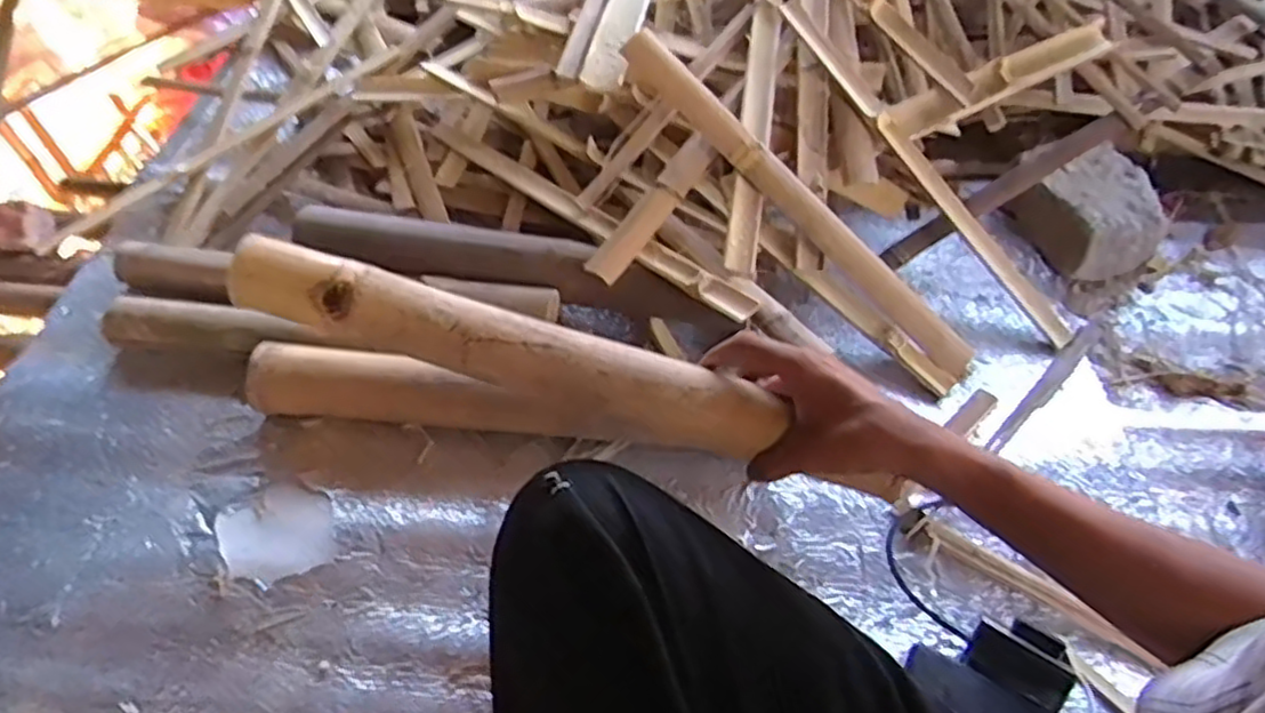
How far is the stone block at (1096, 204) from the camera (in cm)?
100.5
